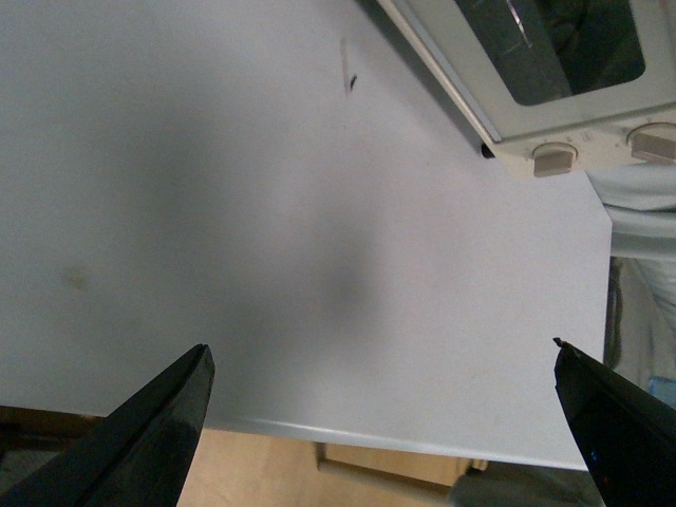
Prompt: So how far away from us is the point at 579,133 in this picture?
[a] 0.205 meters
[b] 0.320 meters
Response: [b]

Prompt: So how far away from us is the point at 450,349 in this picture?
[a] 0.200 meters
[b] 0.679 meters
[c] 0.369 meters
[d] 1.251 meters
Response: [c]

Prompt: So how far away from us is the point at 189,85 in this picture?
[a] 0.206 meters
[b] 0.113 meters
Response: [a]

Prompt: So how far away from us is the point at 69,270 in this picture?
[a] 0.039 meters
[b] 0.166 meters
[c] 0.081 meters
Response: [b]

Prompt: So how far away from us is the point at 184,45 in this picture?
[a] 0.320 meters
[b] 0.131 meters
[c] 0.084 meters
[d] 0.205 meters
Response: [d]

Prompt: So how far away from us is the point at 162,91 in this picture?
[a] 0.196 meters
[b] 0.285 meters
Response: [a]

